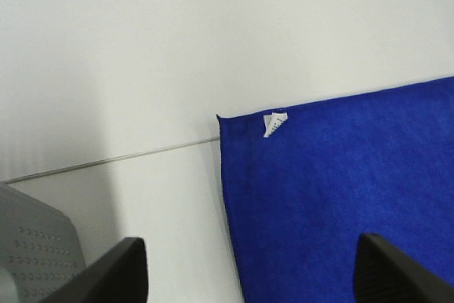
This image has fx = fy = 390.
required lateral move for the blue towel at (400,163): right
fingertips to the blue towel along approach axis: 27.0 centimeters
